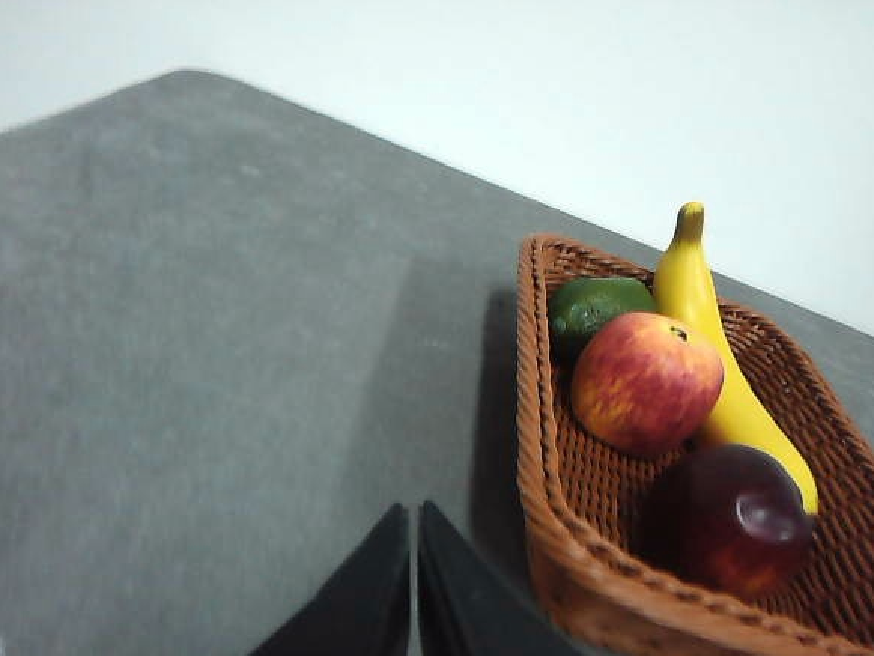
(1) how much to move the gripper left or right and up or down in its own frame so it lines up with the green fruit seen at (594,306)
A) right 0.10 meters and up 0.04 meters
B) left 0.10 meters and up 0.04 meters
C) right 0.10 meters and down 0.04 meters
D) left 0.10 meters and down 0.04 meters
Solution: C
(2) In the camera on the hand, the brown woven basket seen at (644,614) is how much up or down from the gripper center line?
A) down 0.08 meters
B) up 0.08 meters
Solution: A
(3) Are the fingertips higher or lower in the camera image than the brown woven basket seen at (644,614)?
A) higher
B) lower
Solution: A
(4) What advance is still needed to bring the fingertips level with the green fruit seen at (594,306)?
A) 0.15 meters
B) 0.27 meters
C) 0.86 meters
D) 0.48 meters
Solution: B
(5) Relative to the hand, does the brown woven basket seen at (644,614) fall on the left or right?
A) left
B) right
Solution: B
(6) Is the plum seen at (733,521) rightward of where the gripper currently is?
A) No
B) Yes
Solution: B
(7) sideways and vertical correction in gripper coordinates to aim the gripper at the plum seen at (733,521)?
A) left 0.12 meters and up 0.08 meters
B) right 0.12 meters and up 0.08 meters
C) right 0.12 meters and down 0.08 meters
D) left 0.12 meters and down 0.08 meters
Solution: C
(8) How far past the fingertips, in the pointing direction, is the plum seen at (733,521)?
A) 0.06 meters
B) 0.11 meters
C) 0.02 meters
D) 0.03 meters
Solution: B
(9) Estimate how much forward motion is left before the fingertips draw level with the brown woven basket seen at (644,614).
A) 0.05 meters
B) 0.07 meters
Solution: B
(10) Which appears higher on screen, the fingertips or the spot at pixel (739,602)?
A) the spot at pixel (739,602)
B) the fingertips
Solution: B
